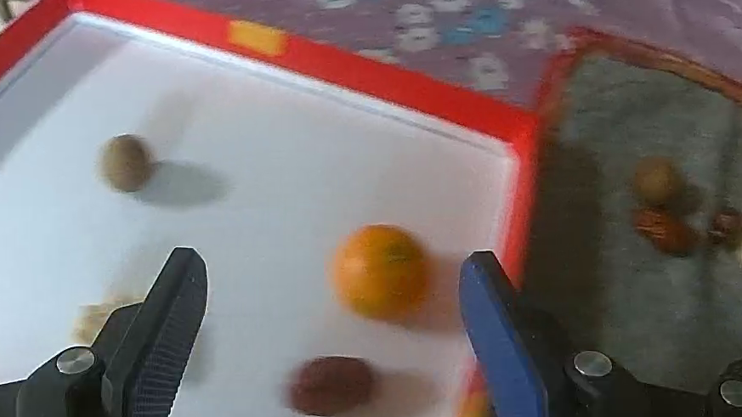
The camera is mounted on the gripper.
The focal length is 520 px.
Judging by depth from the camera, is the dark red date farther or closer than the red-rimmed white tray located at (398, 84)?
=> closer
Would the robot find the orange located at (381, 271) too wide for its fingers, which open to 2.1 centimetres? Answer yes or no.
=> yes
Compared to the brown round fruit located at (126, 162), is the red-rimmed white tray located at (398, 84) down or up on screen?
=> up
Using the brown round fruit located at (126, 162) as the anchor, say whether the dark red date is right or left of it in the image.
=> right
